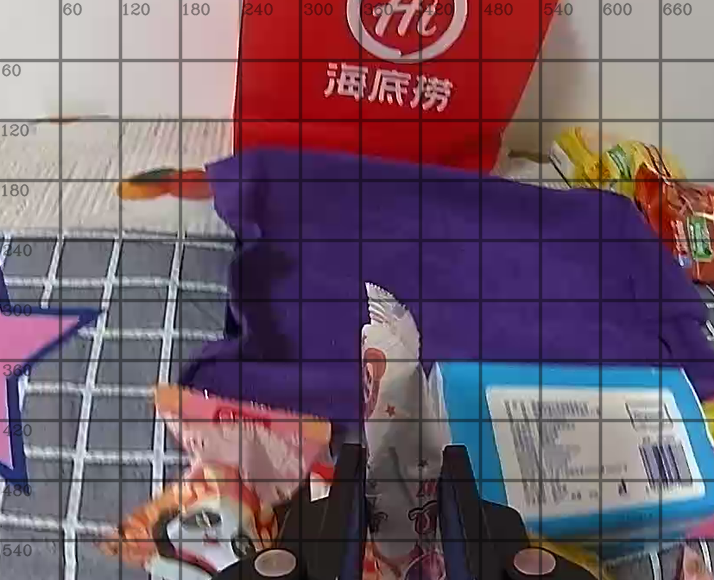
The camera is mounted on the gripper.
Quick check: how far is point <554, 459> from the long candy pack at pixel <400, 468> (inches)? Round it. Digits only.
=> 5
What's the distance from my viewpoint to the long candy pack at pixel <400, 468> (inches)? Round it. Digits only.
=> 4
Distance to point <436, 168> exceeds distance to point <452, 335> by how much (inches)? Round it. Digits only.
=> 3
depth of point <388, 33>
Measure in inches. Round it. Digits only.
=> 14
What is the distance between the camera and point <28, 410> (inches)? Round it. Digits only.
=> 9
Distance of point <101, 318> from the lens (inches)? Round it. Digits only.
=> 11
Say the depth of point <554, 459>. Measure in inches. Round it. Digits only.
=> 8
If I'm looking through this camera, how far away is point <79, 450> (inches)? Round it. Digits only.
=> 9
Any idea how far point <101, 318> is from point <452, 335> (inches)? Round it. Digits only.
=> 8
